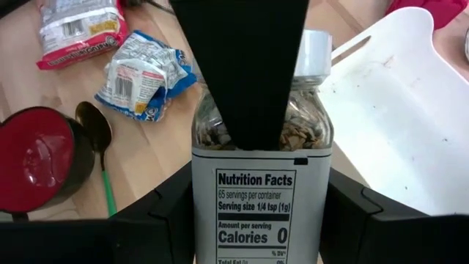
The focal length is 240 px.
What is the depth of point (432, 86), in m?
0.247
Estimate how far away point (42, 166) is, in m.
0.280
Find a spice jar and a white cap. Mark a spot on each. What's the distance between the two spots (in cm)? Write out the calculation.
Spice jar: at (259, 188), depth ≈ 6.7 cm
White cap: at (313, 61), depth ≈ 6.5 cm
Offset across the image ≈ 3.8 cm
Depth offset = 6.7 - 6.5 = 0.2 cm
Straight-line distance = √(offset across the image² + depth offset²) = √(3.8² + 0.2²) = 3.8 cm
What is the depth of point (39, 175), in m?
0.277
